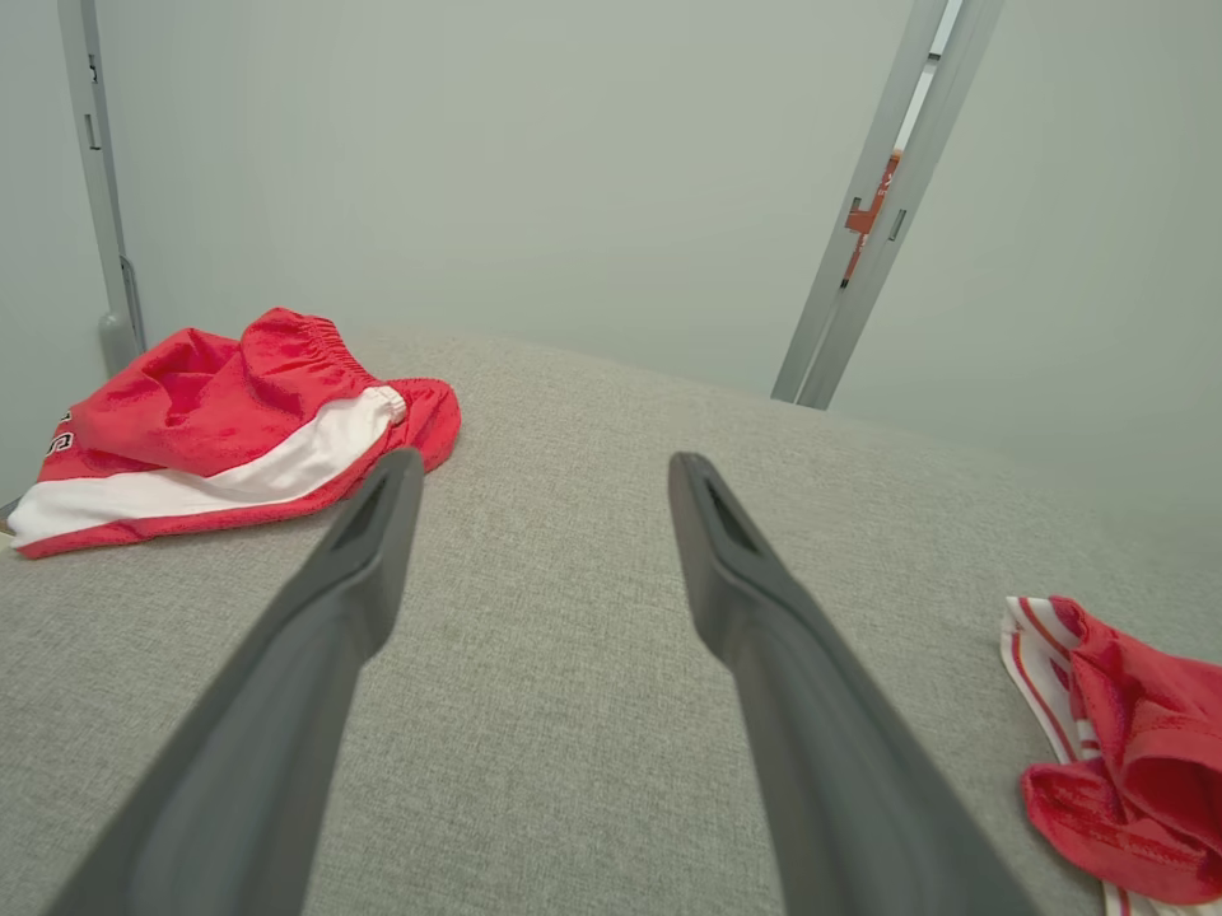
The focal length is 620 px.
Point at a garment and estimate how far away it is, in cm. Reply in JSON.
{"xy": [234, 434], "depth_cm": 30.6}
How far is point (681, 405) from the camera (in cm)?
46.2
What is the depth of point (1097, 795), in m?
0.209
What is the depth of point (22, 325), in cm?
64.3
